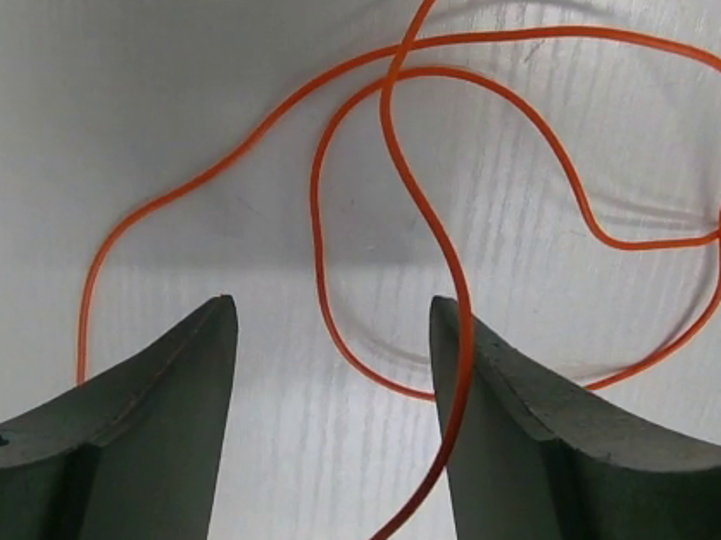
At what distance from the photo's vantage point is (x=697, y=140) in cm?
15.0

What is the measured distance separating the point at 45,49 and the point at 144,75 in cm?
2.1

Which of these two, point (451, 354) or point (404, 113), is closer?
point (451, 354)

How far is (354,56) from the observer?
139 millimetres

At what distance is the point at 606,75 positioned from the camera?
14.3cm

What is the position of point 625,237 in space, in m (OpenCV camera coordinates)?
(0.062, -0.008, 0.161)

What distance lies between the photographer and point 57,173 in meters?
0.15

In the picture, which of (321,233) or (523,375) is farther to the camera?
(321,233)

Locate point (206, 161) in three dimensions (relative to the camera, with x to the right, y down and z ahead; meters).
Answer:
(-0.035, -0.024, 0.149)

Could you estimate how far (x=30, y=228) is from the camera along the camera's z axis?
15.5cm

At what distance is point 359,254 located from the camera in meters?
0.16

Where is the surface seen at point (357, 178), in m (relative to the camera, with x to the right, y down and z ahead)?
(-0.001, -0.021, 0.152)

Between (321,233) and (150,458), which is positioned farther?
(321,233)

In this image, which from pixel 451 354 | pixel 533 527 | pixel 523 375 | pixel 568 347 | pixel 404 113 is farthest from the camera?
pixel 568 347

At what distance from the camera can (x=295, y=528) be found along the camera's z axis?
0.20 meters

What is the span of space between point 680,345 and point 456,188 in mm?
74

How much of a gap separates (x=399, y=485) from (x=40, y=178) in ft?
0.42

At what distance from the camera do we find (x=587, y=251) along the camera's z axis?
6.39 inches

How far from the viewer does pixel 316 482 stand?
0.644 ft

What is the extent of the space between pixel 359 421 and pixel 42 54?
0.391 feet

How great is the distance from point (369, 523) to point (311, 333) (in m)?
0.07

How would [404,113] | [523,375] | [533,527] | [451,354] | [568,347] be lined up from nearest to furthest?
[533,527] < [523,375] < [451,354] < [404,113] < [568,347]
